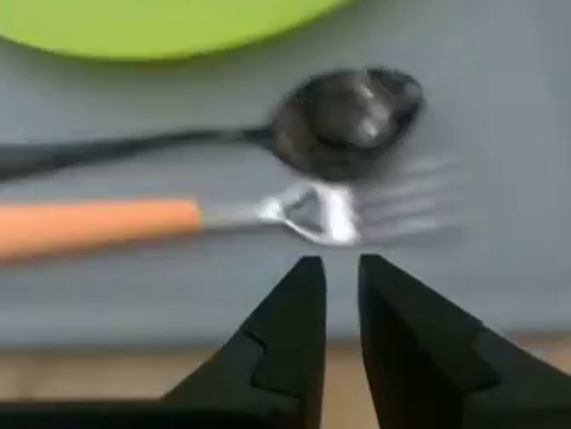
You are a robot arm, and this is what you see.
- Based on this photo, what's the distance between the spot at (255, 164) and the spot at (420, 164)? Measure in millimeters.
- I'd say 59 millimeters.
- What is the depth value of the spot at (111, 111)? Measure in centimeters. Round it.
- It's roughly 21 centimeters from the lens.
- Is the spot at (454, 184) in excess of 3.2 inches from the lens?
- Yep.
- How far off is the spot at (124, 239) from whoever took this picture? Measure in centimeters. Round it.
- Looks like 18 centimeters.
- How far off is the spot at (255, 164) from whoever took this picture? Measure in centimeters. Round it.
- Close to 20 centimeters.
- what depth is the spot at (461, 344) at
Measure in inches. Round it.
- Somewhere near 3 inches.
